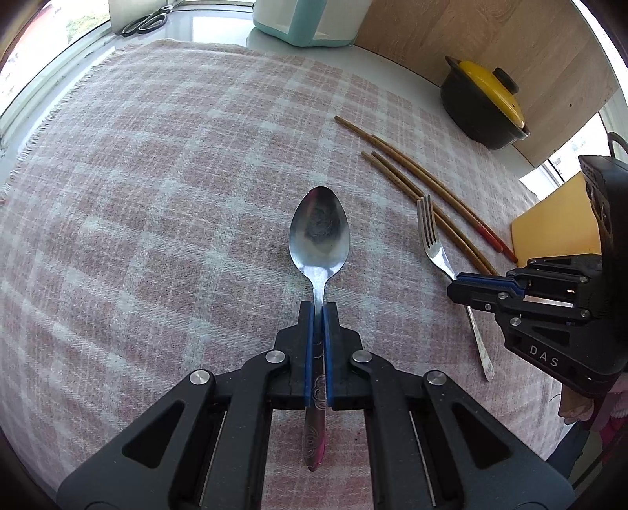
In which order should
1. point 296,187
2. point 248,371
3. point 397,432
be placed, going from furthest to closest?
1. point 296,187
2. point 248,371
3. point 397,432

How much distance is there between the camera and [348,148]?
0.190 m

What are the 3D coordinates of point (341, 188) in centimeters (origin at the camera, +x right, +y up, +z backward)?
(1.9, 4.4, -17.2)

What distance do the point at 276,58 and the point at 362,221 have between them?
0.224 m

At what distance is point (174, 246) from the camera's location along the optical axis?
4.93 inches

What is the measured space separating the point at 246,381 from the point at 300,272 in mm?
84

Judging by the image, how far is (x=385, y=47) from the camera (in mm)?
298

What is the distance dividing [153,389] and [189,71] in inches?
11.04

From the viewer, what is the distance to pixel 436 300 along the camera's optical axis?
16.5 centimetres

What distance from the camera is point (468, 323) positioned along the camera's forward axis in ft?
0.550

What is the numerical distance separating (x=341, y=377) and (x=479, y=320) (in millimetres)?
171

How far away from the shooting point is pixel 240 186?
15.1 cm

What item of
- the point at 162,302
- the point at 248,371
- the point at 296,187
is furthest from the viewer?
the point at 296,187

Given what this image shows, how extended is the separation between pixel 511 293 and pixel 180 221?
21.4cm

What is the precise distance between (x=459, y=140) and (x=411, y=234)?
0.205 metres

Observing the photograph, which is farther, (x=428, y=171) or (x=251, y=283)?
(x=428, y=171)

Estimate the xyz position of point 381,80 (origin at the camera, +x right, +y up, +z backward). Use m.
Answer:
(0.092, 0.231, -0.266)

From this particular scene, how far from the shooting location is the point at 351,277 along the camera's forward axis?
15.1cm

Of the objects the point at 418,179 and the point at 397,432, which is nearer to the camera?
the point at 397,432

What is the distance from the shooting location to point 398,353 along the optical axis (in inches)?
5.61

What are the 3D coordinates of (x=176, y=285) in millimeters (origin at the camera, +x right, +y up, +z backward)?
(-78, -21, -119)

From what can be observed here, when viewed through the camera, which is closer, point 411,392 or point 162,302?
point 411,392

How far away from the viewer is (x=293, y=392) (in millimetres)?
67
